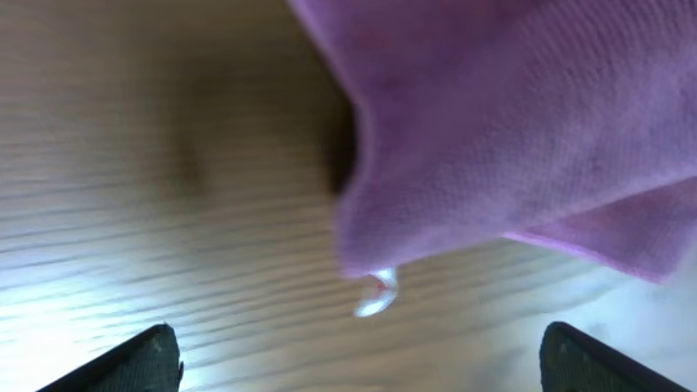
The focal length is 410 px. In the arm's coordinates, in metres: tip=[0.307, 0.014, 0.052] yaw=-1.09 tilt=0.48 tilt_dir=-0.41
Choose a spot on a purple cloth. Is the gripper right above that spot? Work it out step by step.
Purple cloth: at (552, 96)
Spot straight below the gripper: (289, 276)
Error right in the image ≈ 0.050 m
Error up in the image ≈ 0.061 m
Image right, in the arm's axes = (cos(yaw), sin(yaw)) = (cos(-1.09), sin(-1.09)) = (0.462, -0.887)
Image up, in the arm's axes = (-sin(yaw), cos(yaw)) = (0.887, 0.462)
Move = error right × image right + error up × image up = 0.050 × (0.462, -0.887) + 0.061 × (0.887, 0.462) = (0.077, -0.016) m
Target = tip + move = (0.307, 0.014) + (0.077, -0.016) = (0.384, -0.002) m
Length of the move = √(0.077² + (-0.016)²) = 0.079 m
Lined up (within 0.02 m)? 0.079 ≥ 0.02, so no
